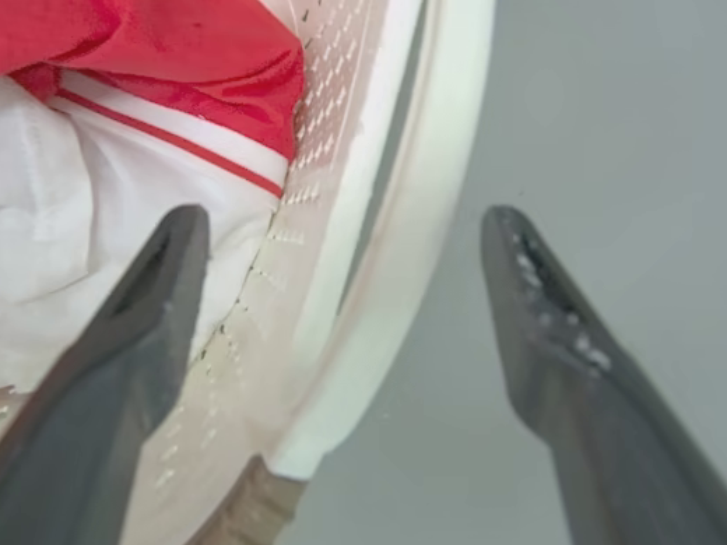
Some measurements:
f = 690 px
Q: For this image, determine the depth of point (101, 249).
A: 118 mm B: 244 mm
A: B
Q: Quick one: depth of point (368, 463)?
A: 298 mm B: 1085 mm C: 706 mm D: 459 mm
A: A
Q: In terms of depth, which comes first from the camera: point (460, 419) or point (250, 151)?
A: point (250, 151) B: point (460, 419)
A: A
